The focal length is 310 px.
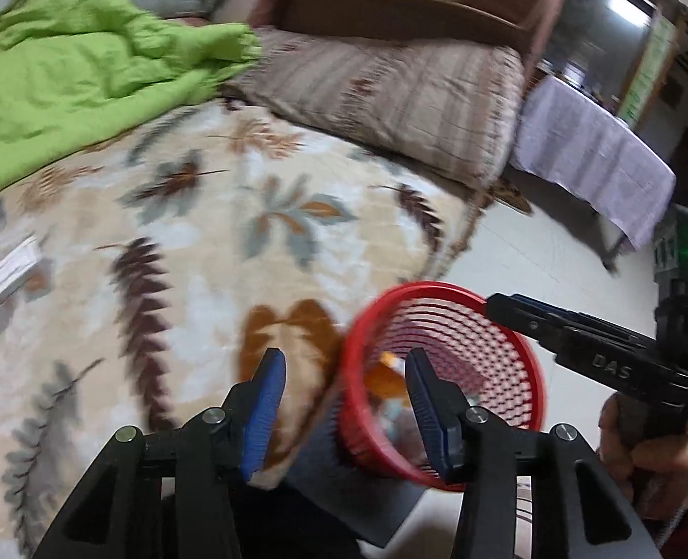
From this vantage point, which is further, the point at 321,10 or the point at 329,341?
the point at 321,10

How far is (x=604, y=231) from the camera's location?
66.71 inches

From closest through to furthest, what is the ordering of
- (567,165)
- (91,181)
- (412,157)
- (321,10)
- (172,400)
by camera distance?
(172,400) < (91,181) < (412,157) < (321,10) < (567,165)

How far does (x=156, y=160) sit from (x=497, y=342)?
1.725 feet

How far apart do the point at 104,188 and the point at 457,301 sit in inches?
18.58

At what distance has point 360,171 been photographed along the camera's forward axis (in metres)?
0.447

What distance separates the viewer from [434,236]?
412 millimetres

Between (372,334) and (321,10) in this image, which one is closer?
(372,334)

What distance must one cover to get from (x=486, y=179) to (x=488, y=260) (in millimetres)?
739

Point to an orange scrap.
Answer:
(389, 373)

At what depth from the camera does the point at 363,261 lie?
0.333m

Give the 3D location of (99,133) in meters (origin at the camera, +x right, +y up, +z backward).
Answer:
(-0.442, 0.261, -0.380)

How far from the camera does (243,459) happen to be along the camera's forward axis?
0.221 feet

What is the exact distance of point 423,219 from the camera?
41.3 cm

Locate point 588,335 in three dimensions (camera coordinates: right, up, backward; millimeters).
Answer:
(116, -27, -112)

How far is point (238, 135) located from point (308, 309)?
0.358 meters

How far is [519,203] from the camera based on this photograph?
4.852 feet

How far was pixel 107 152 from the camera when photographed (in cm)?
37.5
